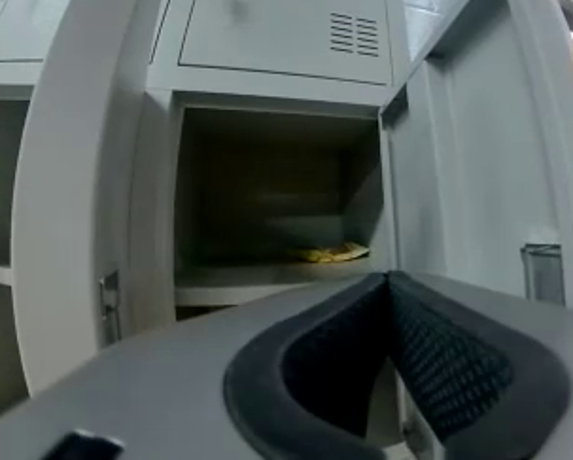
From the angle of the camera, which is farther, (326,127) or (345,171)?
(345,171)

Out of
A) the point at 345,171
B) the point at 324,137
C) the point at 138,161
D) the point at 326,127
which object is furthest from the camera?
the point at 345,171

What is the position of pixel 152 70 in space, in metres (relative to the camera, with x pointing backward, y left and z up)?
(-0.286, 0.157, 0.159)

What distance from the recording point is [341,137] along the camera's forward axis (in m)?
0.461

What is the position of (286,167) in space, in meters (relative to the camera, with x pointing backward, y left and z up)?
(-0.672, 0.003, 0.143)

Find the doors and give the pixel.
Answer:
[97,135]

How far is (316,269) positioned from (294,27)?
0.357m

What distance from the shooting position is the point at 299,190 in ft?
2.231

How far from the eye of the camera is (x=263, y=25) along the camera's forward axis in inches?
11.49

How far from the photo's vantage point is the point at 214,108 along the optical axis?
1.040ft

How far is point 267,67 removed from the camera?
295 millimetres

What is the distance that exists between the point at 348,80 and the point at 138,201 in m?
0.263

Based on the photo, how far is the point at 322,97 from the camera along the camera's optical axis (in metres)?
0.299

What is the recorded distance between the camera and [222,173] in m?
0.654

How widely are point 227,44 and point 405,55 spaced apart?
0.230m

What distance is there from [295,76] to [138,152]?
0.185 m

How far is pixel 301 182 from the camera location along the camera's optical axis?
0.679m
